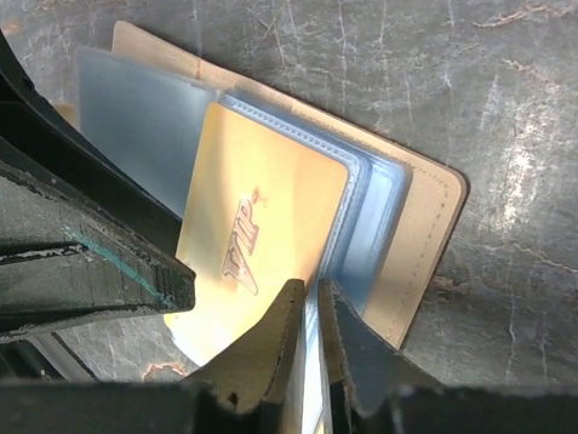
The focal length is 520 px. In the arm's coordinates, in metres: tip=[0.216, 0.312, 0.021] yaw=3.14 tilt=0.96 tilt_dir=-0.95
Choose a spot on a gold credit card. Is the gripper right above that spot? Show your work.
Gold credit card: at (267, 184)
Where the gripper would land: (340, 281)
Error right in the picture ≈ -0.017 m
Error up in the picture ≈ 0.029 m
Picture right, in the arm's axes = (cos(yaw), sin(yaw)) = (cos(3.14), sin(3.14)) = (-1.000, 0.002)
Picture up, in the arm's axes = (-sin(yaw), cos(yaw)) = (-0.002, -1.000)
Move = error right × picture right + error up × picture up = -0.017 × (-1.000, 0.002) + 0.029 × (-0.002, -1.000) = (0.017, -0.029) m
Goal = tip + move = (0.216, 0.312) + (0.017, -0.029) = (0.233, 0.283) m
Length of the move = √(0.017² + (-0.029)²) = 0.034 m
Lined up (within 0.02 m)? 0.034 ≥ 0.02, so no
